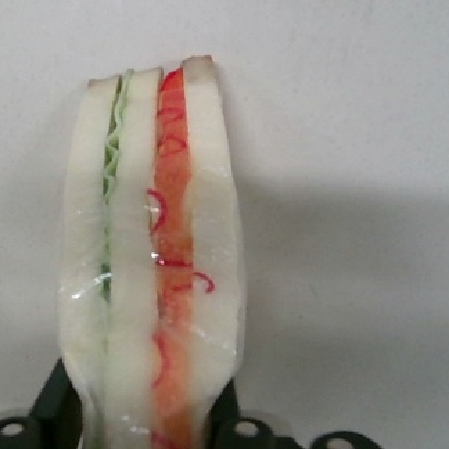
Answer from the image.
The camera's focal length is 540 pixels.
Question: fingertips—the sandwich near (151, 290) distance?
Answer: 1.8 inches, roughly.

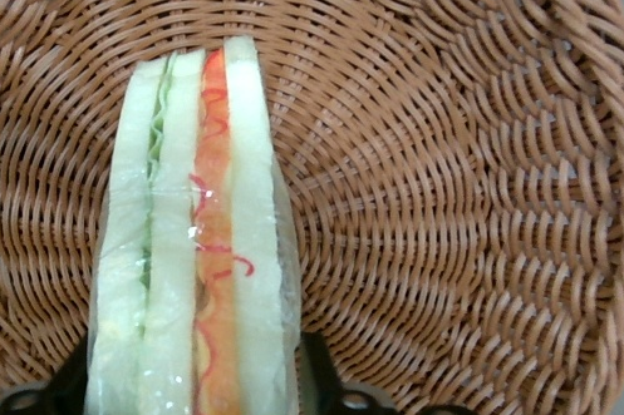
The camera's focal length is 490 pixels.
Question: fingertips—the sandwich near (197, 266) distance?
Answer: 2.1 inches, roughly.

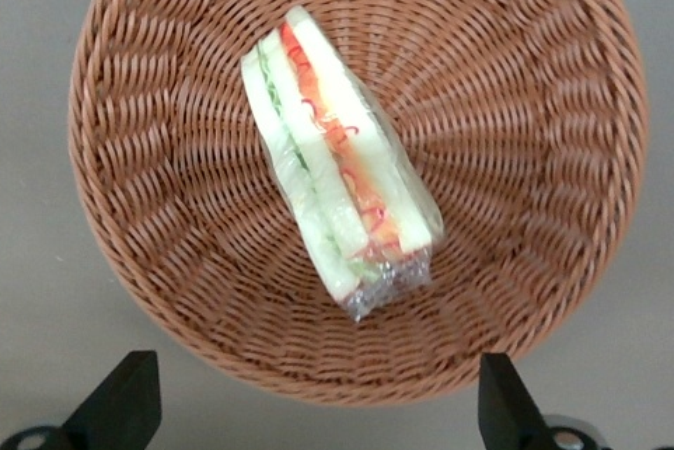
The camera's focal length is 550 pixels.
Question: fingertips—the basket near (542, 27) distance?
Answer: 8.3 inches, roughly.

